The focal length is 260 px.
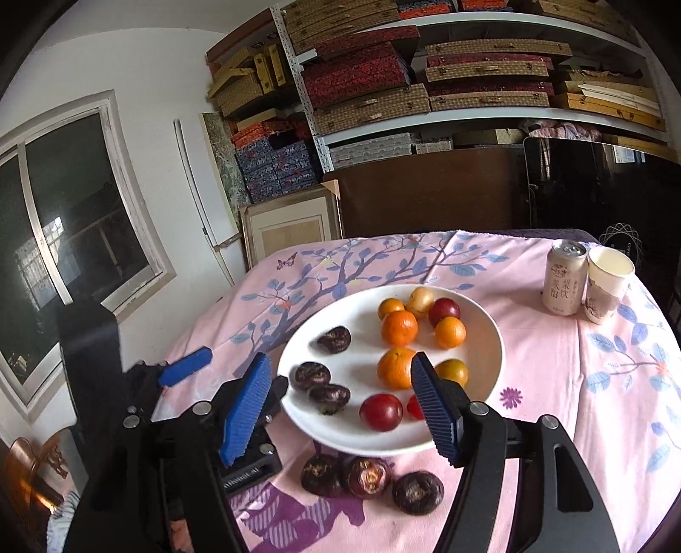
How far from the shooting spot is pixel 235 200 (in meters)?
1.47

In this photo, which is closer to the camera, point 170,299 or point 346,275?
point 346,275

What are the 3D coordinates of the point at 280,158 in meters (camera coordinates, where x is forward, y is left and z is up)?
(1.317, 0.348, 0.745)

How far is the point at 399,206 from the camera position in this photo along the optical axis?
111.4 cm

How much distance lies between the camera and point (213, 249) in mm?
1385

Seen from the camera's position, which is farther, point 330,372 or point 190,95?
point 190,95

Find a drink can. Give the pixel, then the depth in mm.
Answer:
(564, 277), 238 mm

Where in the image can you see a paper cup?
(606, 279)

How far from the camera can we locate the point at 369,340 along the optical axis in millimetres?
338

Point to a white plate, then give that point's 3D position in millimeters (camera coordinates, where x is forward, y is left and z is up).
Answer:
[485, 340], at (258, -160, -56)

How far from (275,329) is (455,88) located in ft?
3.67

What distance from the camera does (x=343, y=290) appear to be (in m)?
0.48

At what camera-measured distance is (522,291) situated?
0.33 meters

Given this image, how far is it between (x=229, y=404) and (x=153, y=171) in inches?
57.54

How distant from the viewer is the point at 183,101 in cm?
102.7

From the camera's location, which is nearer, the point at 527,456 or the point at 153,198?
the point at 527,456

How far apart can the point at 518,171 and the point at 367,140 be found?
681 mm

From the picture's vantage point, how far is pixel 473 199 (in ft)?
3.10

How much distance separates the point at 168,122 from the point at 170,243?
0.70 metres

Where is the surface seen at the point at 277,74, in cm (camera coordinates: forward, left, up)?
(101.7, 34.6, 115.3)
